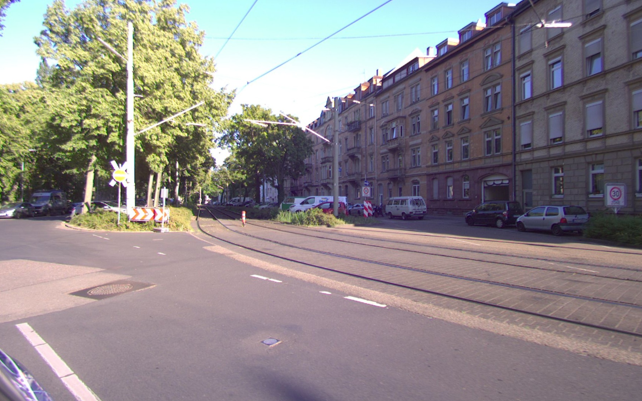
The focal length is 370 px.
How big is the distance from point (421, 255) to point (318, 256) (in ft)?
9.72

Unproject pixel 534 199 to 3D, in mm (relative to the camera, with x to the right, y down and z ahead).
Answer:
(15342, -90, 26883)

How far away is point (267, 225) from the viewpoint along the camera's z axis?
1007 inches

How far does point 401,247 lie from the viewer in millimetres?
12708

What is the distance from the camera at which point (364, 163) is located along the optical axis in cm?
5399

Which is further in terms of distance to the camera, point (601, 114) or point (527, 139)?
point (527, 139)

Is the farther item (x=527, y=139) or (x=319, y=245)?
(x=527, y=139)

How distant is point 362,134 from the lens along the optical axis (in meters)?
54.6

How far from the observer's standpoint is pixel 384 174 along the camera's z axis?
48550 mm

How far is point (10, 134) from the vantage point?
125 feet

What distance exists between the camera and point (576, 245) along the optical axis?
14622 mm

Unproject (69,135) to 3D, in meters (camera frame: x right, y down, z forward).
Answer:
(-14.21, -3.57, 20.63)

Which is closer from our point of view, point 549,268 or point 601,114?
point 549,268

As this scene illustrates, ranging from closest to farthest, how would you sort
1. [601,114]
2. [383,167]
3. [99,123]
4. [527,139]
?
1. [99,123]
2. [601,114]
3. [527,139]
4. [383,167]

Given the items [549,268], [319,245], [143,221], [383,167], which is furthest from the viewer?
[383,167]

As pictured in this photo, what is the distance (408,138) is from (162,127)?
28.0 meters

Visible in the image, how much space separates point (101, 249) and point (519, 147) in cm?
2811

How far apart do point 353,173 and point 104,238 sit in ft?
146

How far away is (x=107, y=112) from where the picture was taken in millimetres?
20224

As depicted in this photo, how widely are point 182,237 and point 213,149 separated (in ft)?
80.9

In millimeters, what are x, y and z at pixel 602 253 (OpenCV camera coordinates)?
(8673, 1593, 11614)

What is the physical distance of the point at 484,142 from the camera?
3174 centimetres

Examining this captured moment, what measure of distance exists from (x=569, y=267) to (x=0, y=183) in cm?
4861
